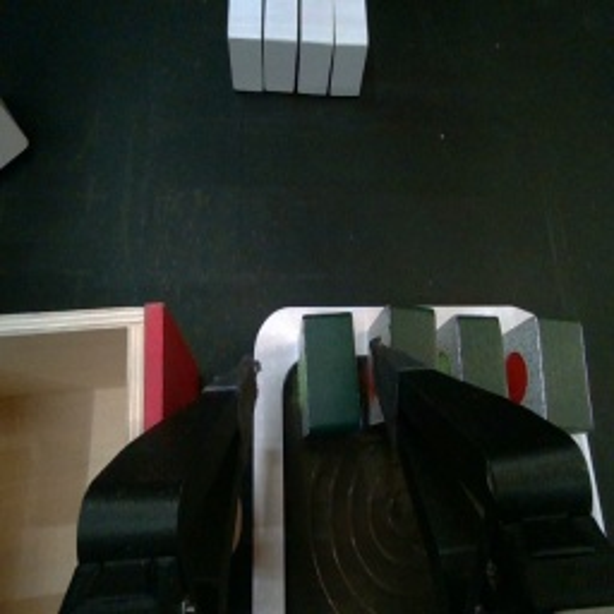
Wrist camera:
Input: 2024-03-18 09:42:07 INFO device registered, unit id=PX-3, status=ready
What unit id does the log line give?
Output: PX-3
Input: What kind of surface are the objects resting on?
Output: A dark, black tabletop
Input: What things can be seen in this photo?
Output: Black gripper fingers, several green-topped blocks, a white-rimmed object with a dark center, an open wooden box with a red side, and some white blocks.
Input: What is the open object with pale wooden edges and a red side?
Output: A wooden box
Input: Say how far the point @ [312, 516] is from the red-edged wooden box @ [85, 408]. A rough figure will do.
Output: 12 cm.
